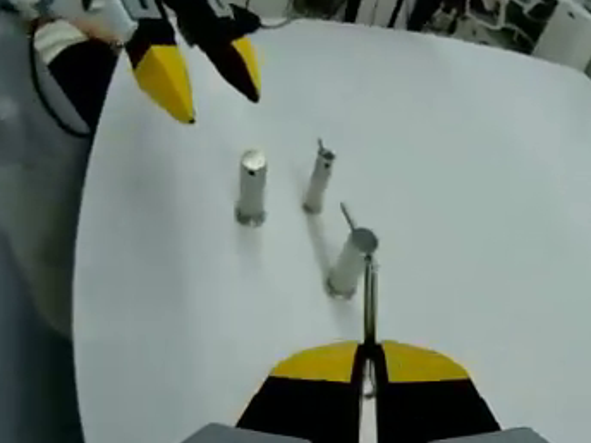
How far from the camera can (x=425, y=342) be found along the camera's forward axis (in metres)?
0.25

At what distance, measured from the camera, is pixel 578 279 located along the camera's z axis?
0.30 m

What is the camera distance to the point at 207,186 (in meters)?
0.31

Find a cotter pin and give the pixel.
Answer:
(370, 299)

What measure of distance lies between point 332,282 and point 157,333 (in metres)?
0.13

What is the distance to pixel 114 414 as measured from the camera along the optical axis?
0.19 meters

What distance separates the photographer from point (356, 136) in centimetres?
38.5

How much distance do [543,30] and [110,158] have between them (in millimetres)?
3897

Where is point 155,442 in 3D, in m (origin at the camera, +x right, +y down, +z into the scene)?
(-0.093, 0.138, 0.186)

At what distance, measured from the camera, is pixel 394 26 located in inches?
74.91

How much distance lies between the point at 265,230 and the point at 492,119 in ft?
1.27

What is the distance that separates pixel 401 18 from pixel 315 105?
6.582 ft

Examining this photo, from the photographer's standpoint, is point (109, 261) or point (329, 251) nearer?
point (109, 261)

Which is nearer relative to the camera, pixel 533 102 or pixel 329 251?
pixel 329 251

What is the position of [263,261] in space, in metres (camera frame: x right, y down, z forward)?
(-0.025, 0.031, 0.277)

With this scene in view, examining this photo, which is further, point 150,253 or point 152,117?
point 152,117

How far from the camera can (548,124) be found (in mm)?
500

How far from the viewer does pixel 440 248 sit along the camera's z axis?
309mm
